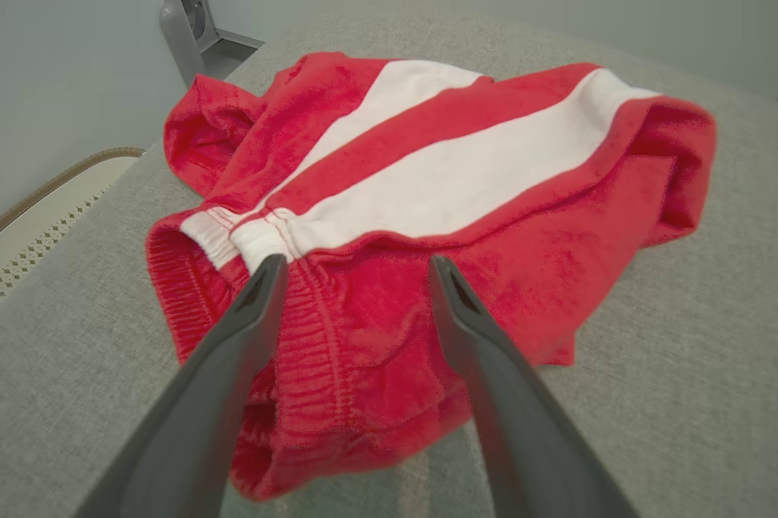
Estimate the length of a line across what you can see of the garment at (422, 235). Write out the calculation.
Actual size ≈ 19.7 cm
Endpoints: (162, 306), (711, 158)
Apparent size = √((711 - 162)² + (306 - 158)²) = 569 px
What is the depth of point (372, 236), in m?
0.12
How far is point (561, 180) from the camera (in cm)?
12.7
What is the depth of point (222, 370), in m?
0.07
